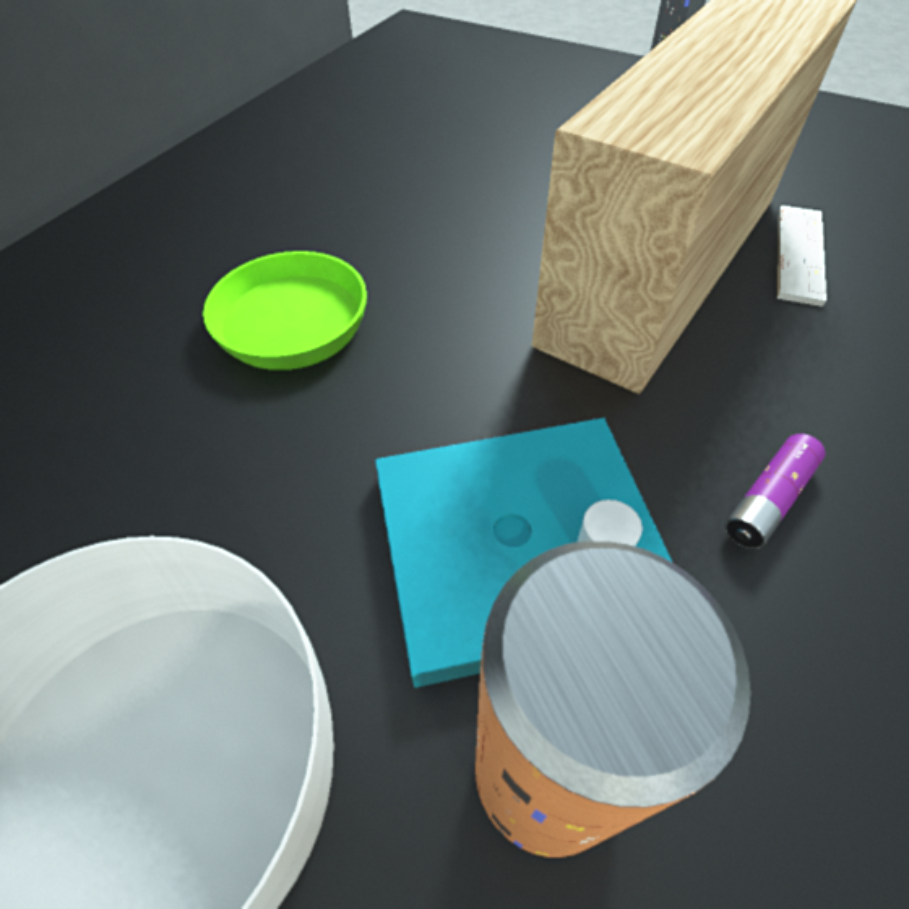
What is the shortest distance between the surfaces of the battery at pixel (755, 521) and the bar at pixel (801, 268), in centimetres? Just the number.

12.6

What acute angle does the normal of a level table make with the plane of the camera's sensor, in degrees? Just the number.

53

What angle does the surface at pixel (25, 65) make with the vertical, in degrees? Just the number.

0

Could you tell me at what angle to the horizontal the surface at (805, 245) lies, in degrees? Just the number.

0

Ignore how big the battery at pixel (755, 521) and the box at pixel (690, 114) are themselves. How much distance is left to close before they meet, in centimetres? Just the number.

7.5

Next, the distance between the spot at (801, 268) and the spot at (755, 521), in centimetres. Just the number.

21.8

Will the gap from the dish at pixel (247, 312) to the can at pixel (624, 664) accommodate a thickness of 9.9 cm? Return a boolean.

True

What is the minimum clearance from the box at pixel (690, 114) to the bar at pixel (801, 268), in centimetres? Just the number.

0.9

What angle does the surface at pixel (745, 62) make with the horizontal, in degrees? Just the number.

0

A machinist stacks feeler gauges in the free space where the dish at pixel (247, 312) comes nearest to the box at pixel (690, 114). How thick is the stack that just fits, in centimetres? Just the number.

10.1

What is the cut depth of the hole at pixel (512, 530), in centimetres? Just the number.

0.4

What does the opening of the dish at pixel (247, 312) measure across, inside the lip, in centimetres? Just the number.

9.3

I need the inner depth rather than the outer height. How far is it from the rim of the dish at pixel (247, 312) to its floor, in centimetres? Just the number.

1.4

